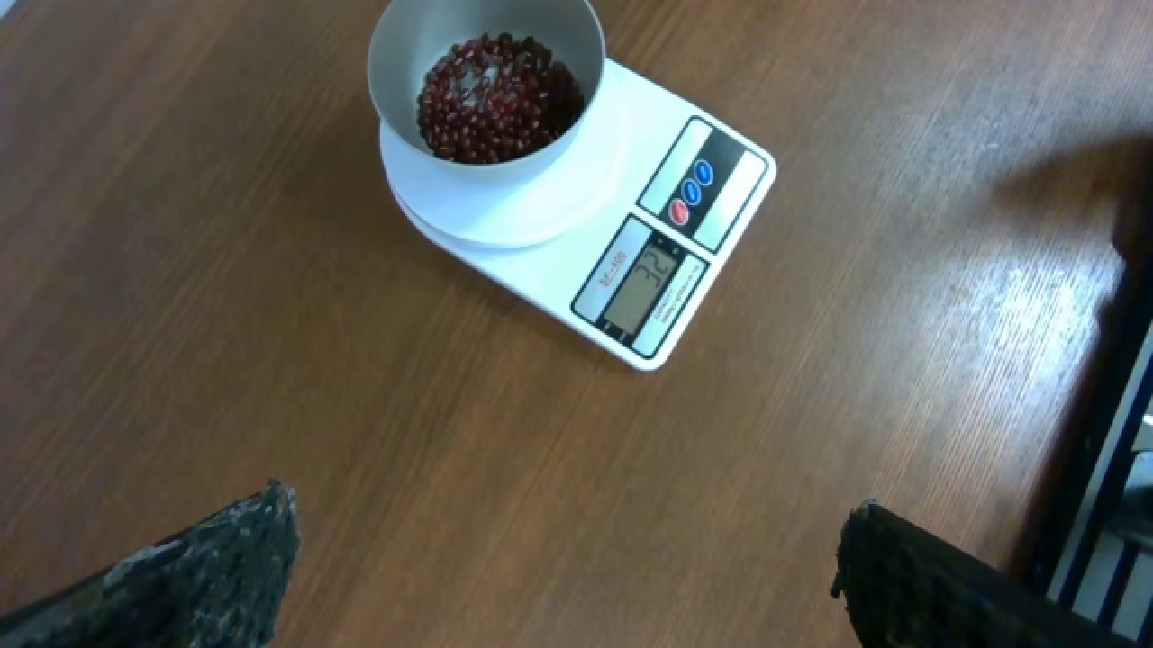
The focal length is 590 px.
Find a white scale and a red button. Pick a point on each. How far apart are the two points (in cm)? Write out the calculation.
White scale: pixel (602, 236), depth ≈ 33.8 cm
Red button: pixel (678, 209), depth ≈ 34.3 cm
Offset across the image ≈ 4.8 cm
Depth offset = 34.3 - 33.8 = 0.5 cm
Distance = sqrt(offset across the image^2 + depth offset^2) = sqrt(4.8^2 + 0.5^2) = 4.8 cm
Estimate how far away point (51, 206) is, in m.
0.381
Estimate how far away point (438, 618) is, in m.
0.323
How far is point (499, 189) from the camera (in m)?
0.326
